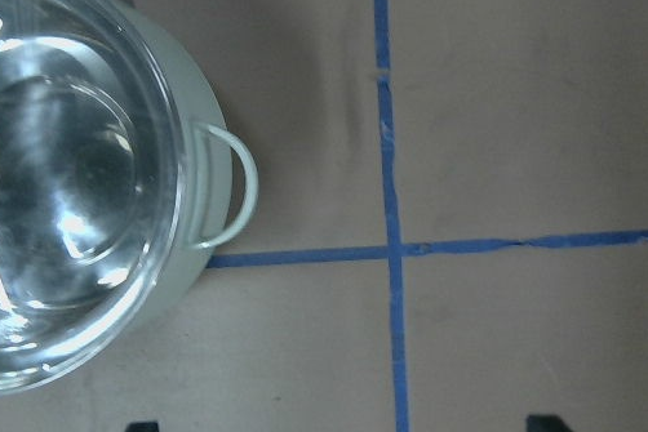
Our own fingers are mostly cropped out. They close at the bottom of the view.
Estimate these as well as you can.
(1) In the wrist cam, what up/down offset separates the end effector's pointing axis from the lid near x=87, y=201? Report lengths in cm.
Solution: Go 3.9cm up.
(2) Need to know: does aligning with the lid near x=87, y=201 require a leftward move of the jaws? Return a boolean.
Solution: true
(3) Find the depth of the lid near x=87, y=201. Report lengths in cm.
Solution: Depth: 41.2cm.
